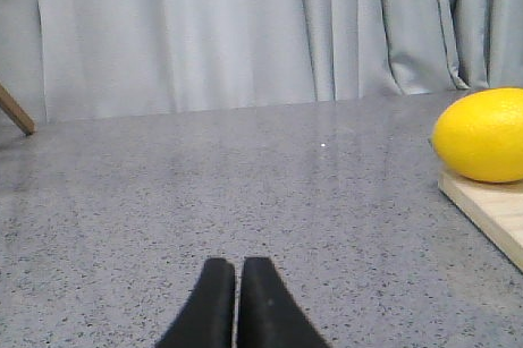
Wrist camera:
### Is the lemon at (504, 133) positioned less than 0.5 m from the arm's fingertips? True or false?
true

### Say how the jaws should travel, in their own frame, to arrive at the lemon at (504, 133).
right 0.179 m; down 0.055 m; forward 0.250 m

